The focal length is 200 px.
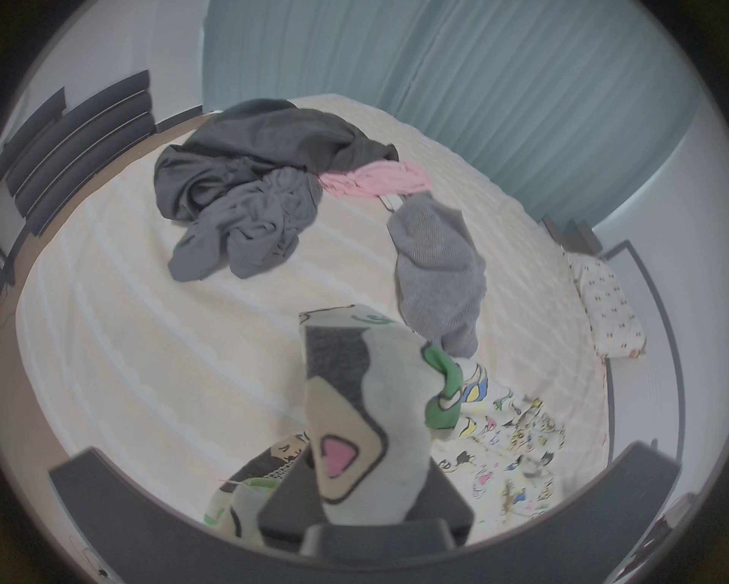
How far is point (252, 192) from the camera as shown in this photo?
0.696ft

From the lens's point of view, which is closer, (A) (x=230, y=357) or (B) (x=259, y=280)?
(A) (x=230, y=357)

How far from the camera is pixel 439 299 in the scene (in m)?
0.22

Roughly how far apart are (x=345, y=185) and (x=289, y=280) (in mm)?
219

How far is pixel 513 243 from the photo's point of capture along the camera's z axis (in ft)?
1.80

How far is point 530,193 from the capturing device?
1043 millimetres

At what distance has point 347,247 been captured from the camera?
291mm

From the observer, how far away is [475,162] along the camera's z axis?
1.04 metres

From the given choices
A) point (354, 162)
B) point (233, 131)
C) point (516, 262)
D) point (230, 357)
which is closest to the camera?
point (230, 357)

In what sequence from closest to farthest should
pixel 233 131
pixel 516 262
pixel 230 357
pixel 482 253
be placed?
pixel 230 357
pixel 233 131
pixel 482 253
pixel 516 262

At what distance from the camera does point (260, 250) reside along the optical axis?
193 millimetres

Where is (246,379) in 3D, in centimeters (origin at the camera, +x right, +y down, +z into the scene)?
(-11.8, 8.7, 17.0)

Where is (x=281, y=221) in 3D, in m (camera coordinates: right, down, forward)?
(-0.093, -0.080, 0.207)

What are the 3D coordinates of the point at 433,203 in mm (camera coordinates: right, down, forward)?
(121, -154, 313)

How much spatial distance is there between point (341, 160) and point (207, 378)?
36.6 cm

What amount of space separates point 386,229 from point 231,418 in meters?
0.35

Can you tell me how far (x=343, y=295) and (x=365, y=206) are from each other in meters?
0.20

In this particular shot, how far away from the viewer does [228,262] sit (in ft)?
0.71

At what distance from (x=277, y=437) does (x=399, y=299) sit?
224 millimetres

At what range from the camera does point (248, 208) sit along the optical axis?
197mm

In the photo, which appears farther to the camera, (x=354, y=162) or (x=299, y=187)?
(x=354, y=162)

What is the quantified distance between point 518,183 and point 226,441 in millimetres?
1742
